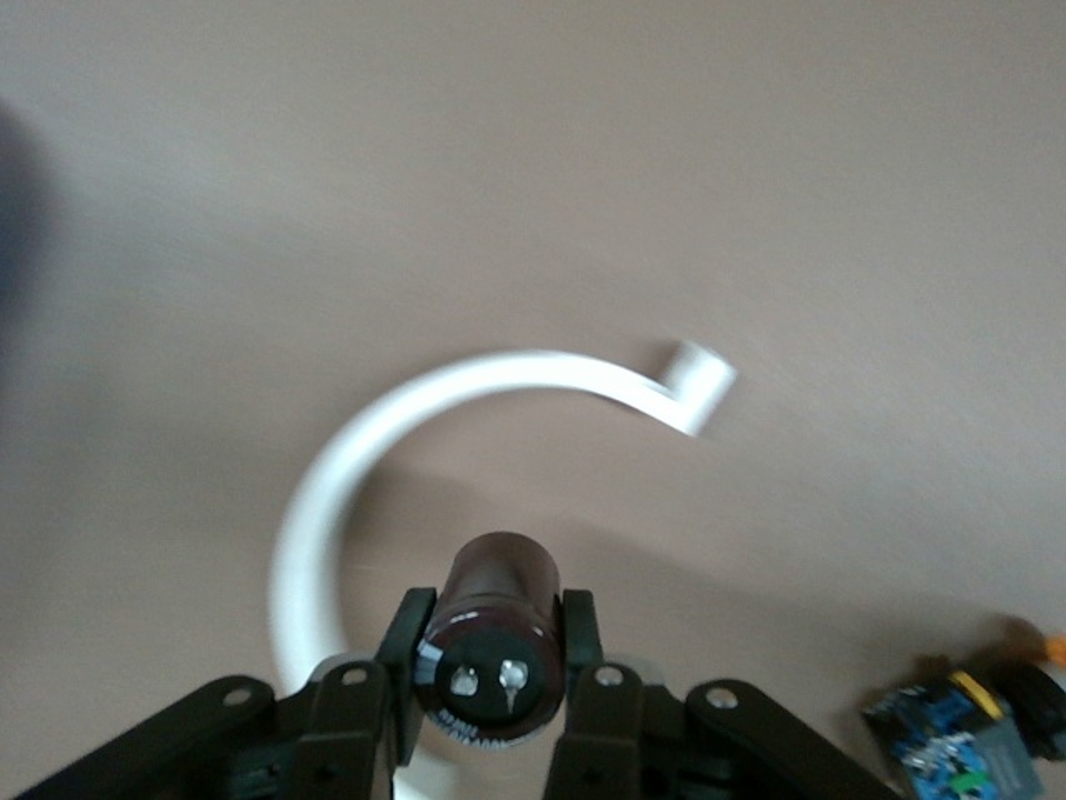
Going straight from the capacitor @ (493, 642) to the white clip @ (323, 484) covers 10 centimeters.
Tip to tip, the capacitor measures about 5 centimeters.
To fit around the capacitor, the fingers should spread 3 centimeters.
Measured from the camera, the capacitor is 13 centimeters away.
From where the picture was taken, the white clip is about 20 centimeters away.
